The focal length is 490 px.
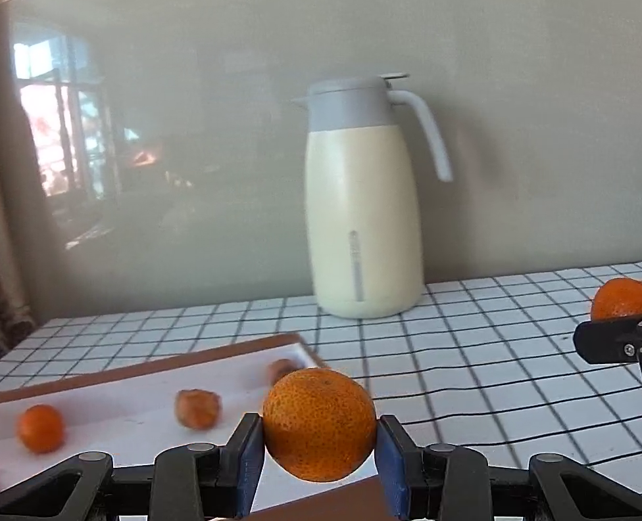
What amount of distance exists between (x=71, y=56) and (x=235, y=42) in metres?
0.261

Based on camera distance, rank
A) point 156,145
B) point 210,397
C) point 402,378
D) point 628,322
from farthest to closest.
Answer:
point 156,145 > point 402,378 > point 210,397 > point 628,322

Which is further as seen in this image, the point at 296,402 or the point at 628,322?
the point at 628,322

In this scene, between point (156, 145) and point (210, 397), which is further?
point (156, 145)

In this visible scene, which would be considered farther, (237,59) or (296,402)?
(237,59)

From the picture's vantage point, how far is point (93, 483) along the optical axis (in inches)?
3.08

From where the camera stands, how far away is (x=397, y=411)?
378 mm

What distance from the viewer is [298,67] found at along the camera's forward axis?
2.108ft

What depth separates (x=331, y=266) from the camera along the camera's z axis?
22.20 inches

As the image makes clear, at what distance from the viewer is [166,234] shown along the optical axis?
27.72 inches

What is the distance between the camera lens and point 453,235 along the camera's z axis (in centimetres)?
68.8

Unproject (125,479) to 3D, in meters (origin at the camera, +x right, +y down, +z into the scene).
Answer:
(-0.040, 0.044, 0.088)

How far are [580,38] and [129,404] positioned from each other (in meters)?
0.750

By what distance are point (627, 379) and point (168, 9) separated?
72.3 cm

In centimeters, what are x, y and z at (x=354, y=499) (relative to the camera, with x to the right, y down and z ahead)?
(1.7, 12.3, 23.4)

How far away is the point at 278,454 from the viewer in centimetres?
14.0

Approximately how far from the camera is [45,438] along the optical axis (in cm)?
33.8

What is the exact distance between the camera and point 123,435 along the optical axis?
36.7 centimetres

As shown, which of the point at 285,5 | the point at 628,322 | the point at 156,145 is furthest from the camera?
the point at 156,145

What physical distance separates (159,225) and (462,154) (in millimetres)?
445

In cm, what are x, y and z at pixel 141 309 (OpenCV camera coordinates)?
(-27.9, 7.3, 73.2)

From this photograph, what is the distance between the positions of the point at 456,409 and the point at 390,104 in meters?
0.345

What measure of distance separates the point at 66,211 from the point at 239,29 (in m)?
0.380
